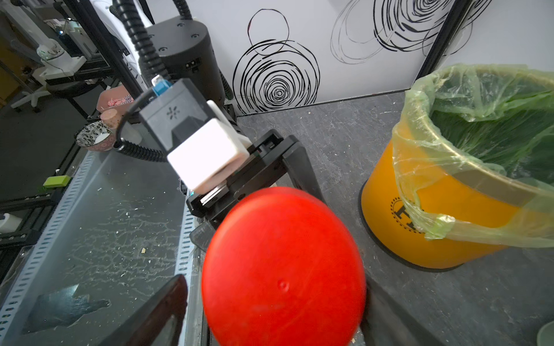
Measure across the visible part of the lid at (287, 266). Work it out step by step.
Actual size ≈ 6.1 cm
Edge pixels: (203, 266), (362, 266)
Size in pixels = 362 − 203 = 159 px
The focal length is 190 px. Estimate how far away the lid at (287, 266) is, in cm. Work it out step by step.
Distance = focal length × actual size / size in pixels = 190 × 6.1 / 159 = 7.3 cm
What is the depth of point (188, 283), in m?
0.407
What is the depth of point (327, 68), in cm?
67.5
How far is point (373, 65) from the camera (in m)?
0.684
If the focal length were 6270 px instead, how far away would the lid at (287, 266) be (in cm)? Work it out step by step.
Distance = focal length × actual size / size in pixels = 6270 × 6.1 / 159 = 240.5 cm
